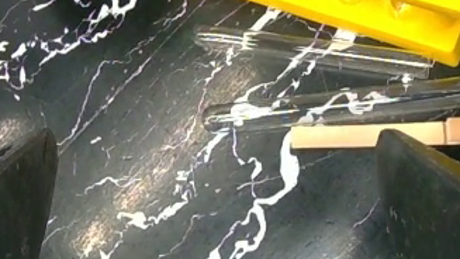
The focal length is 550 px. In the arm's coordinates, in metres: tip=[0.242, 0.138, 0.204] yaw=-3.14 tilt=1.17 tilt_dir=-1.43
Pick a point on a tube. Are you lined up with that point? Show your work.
Tube: at (429, 99)
Where the gripper would land, going straight down: (318, 187)
Gap right in the picture ≈ 0.067 m
Gap up in the picture ≈ 0.048 m
Picture right, in the arm's axes = (cos(yaw), sin(yaw)) = (cos(-3.14), sin(-3.14)) = (-1.000, -0.002)
Picture up, in the arm's axes = (-sin(yaw), cos(yaw)) = (0.002, -1.000)
Move = gap right × picture right + gap up × picture up = 0.067 × (-1.000, -0.002) + 0.048 × (0.002, -1.000) = (-0.067, -0.048) m
New position = tip + move = (0.242, 0.138) + (-0.067, -0.048) = (0.175, 0.090) m
Distance to move = √((-0.067)² + (-0.048)²) = 0.082 m
Lined up (within 0.02 m)? 0.082 ≥ 0.02, so no
